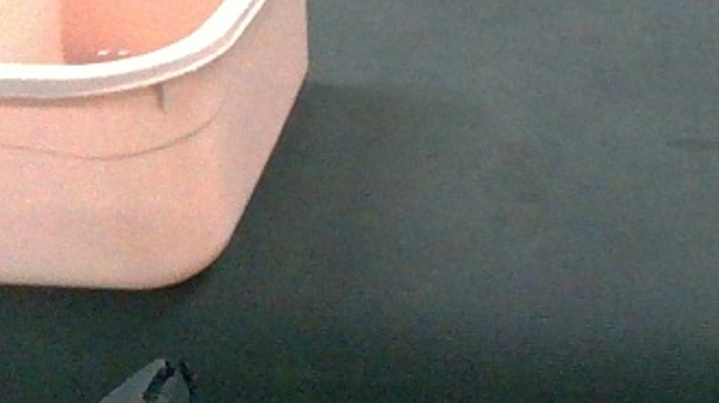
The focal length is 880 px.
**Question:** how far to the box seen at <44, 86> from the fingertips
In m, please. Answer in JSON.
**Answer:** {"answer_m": 0.332}

